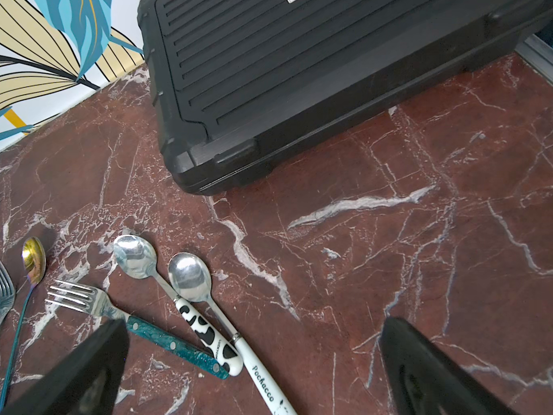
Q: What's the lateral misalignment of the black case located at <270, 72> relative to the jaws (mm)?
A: Estimate: 14 millimeters to the right.
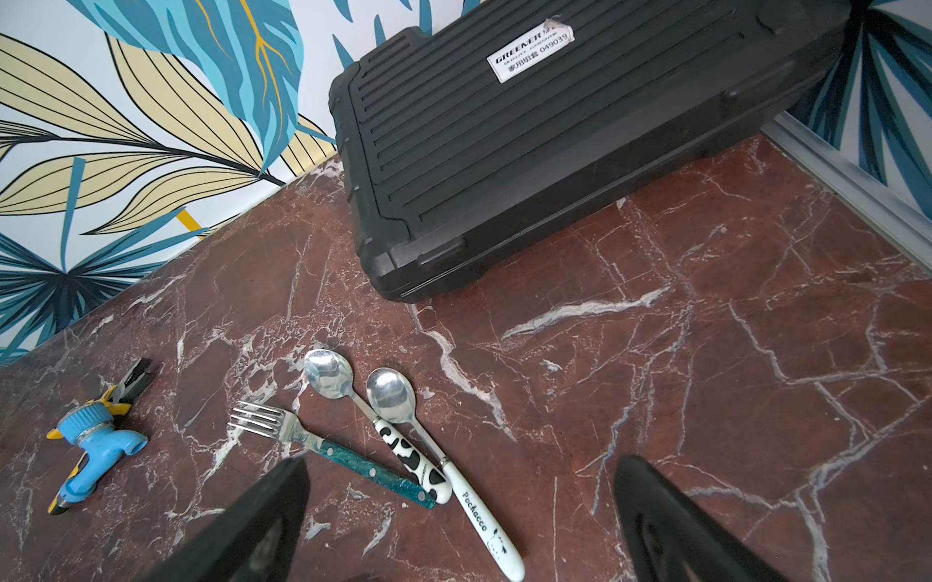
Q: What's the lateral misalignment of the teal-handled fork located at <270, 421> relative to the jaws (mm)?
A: Estimate: 191 millimeters to the left.
